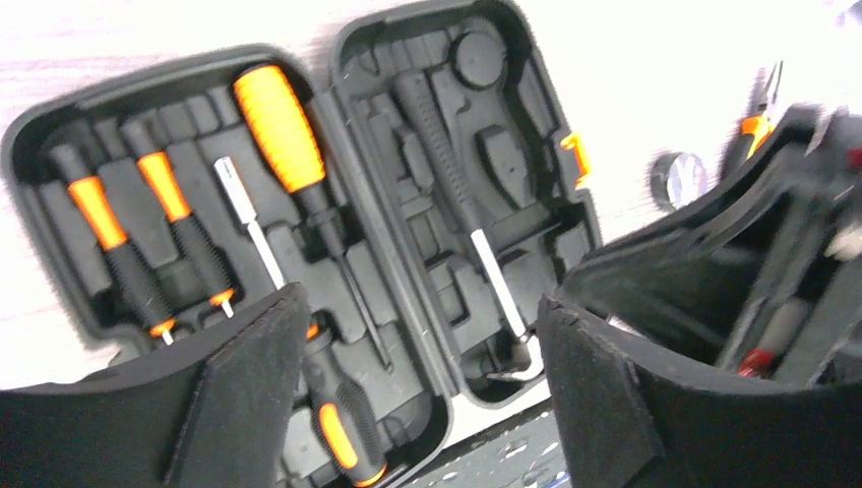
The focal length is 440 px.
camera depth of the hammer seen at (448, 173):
27.2 centimetres
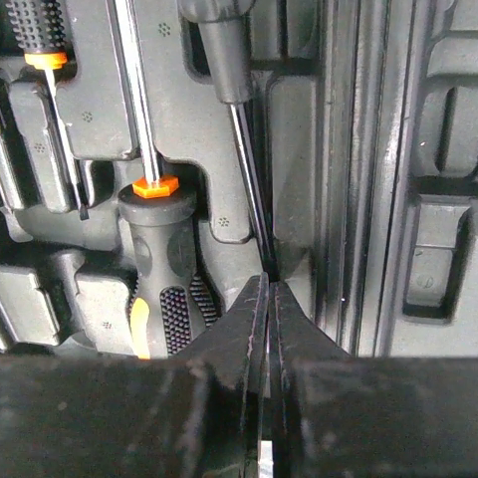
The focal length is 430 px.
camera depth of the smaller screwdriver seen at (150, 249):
14.0 centimetres
